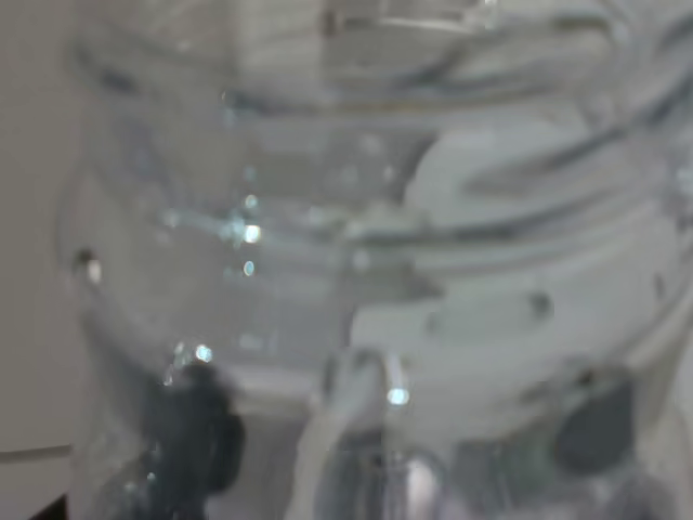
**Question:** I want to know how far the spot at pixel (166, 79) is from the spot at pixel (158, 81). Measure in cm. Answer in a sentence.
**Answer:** The distance from the spot at pixel (166, 79) to the spot at pixel (158, 81) is 0.3 cm.

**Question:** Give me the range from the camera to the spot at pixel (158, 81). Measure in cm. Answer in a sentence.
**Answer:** The spot at pixel (158, 81) is at a depth of 29.6 cm.

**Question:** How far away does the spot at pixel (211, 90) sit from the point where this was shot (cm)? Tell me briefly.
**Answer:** The depth of the spot at pixel (211, 90) is 29.8 cm.

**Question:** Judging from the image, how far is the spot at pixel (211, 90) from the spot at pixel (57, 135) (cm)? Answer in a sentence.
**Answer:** As the crow flies, the spot at pixel (211, 90) to the spot at pixel (57, 135) is 6.9 cm.

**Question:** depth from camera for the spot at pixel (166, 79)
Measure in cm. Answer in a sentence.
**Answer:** The scene depth at the spot at pixel (166, 79) is 29.6 cm.

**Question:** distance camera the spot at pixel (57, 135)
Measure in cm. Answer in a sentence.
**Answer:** In camera coordinates, the spot at pixel (57, 135) has a depth of 28.9 cm.

